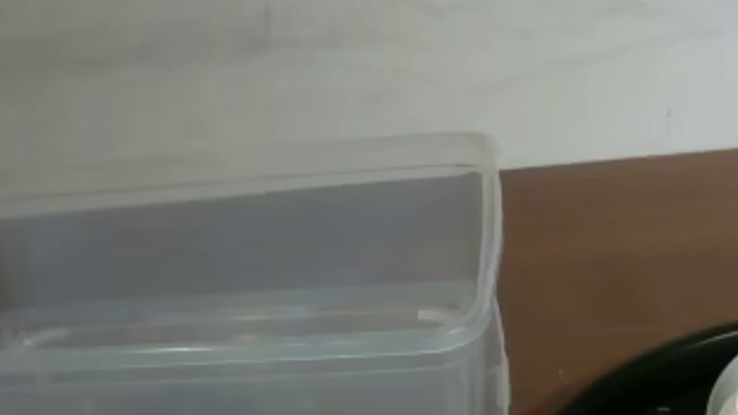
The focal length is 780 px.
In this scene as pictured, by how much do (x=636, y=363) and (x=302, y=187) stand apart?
202 mm

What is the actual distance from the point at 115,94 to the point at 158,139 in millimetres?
46

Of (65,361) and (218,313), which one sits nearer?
(65,361)

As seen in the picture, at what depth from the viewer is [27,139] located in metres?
0.65

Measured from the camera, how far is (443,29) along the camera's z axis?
57.7cm

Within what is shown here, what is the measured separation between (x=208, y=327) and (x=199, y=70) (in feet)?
0.75

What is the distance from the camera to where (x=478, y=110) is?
0.60 m

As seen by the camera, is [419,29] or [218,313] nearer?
[218,313]

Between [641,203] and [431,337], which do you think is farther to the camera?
[641,203]

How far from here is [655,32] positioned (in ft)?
1.84

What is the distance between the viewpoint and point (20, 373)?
0.27 m

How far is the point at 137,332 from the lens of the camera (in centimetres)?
46.8

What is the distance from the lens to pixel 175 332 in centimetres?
46.2

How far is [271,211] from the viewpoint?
449 millimetres

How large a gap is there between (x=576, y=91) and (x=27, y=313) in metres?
0.41

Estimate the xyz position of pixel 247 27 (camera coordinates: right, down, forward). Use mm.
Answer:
(-88, -130, 590)

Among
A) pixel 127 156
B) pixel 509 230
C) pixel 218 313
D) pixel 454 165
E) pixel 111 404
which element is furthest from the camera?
pixel 127 156

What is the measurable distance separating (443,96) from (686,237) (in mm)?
212

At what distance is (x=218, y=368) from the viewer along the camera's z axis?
0.26 metres

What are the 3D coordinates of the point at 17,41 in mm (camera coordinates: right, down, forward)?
(-261, -122, 611)

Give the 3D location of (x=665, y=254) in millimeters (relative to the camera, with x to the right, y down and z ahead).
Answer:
(184, 29, 470)

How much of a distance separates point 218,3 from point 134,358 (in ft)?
1.23

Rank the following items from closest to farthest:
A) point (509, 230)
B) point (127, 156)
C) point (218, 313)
point (218, 313), point (509, 230), point (127, 156)
